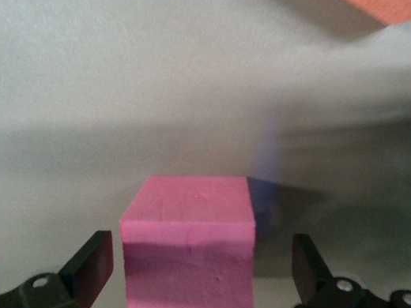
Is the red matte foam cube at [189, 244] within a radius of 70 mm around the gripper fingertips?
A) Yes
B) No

A

